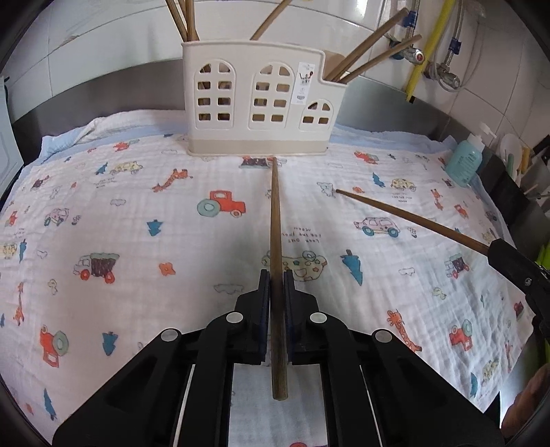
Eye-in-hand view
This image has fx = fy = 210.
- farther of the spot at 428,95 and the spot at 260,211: spot at 428,95
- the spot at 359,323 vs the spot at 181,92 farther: spot at 181,92
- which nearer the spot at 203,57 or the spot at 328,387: spot at 328,387
